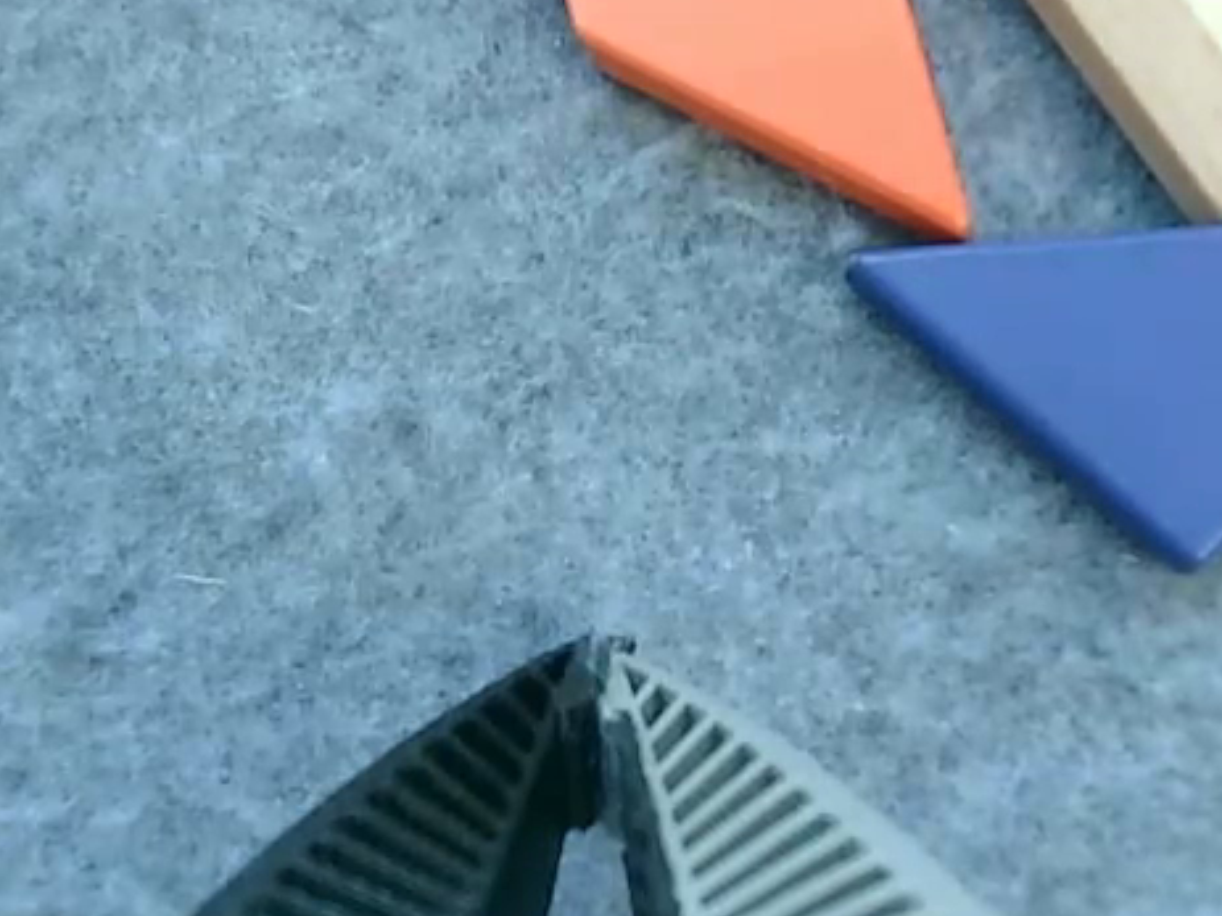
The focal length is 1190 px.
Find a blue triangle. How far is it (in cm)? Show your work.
Location: (1181, 362)
Endpoints: (1170, 230), (1194, 567)
Span in pixels = sqrt((1194 - 1170)^2 + (567 - 230)^2) = 338 px
Actual span ≈ 3.4 cm
Distance from the camera = focal length * actual span / span in pixels = 1190 * 3.4 / 338 = 12.0 cm
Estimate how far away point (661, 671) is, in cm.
11.8
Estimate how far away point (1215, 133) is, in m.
0.121
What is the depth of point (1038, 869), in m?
0.127
